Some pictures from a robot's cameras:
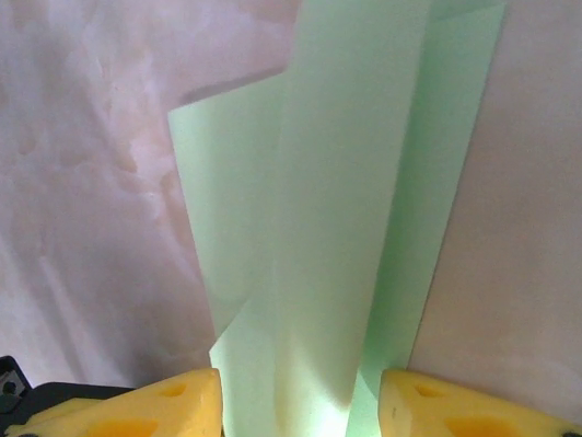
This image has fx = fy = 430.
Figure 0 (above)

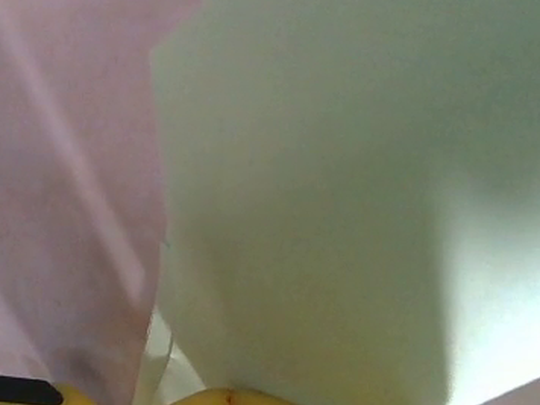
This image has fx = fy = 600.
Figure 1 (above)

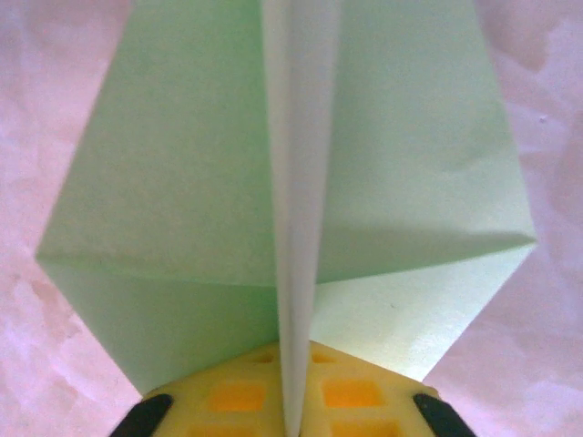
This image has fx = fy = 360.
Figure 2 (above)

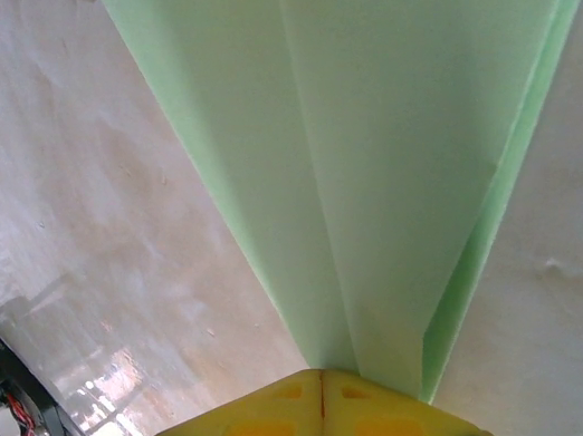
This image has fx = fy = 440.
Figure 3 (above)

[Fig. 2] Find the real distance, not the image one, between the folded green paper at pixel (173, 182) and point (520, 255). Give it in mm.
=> Approximately 75 millimeters.
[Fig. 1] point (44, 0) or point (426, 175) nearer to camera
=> Point (426, 175).
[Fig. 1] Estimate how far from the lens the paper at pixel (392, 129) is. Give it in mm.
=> Approximately 61 millimeters.
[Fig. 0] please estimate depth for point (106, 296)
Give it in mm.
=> Approximately 163 millimeters.
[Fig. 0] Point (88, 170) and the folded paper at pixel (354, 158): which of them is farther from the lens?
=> Point (88, 170).
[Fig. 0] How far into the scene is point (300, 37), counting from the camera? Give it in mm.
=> Approximately 89 millimeters.
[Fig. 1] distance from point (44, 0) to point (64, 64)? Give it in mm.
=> Approximately 11 millimeters.
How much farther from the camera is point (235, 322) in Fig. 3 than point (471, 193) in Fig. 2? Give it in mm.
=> 37 millimeters.
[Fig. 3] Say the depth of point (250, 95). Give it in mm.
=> Approximately 78 millimeters.
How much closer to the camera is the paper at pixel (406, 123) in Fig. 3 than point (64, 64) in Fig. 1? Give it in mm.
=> 36 millimeters.
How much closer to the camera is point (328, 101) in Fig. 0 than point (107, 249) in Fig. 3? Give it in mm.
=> 64 millimeters.
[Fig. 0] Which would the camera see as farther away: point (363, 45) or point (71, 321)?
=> Point (71, 321).
